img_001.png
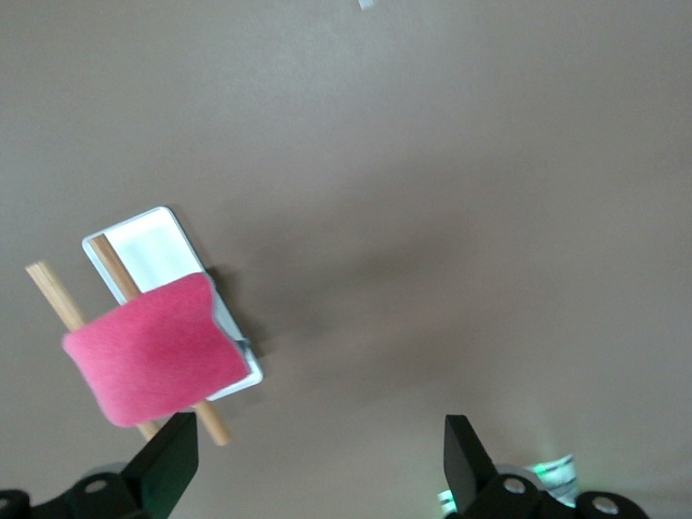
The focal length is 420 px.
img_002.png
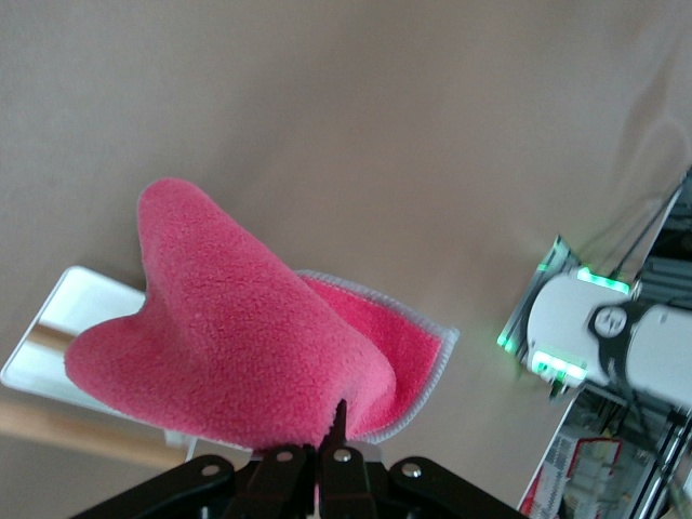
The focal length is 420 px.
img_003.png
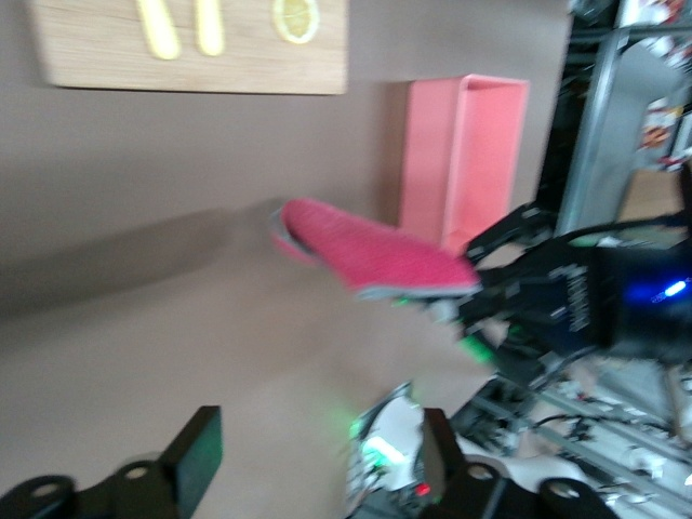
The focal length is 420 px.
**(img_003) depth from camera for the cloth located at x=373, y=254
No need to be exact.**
33 centimetres

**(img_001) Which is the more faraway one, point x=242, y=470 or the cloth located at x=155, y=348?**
point x=242, y=470

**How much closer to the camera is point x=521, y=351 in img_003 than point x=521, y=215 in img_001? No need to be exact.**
16 centimetres

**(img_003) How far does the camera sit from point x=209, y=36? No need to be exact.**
42 centimetres

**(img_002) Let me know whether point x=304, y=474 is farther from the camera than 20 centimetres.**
no

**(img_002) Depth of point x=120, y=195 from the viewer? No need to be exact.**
35 centimetres

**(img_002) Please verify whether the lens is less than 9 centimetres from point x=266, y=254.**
no

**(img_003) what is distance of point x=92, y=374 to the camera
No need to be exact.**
43 centimetres

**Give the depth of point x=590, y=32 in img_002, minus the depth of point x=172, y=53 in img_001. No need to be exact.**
19 centimetres

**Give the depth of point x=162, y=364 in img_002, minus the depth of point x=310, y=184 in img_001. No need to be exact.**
-30 centimetres

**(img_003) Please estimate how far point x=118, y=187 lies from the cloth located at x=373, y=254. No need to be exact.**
26 centimetres

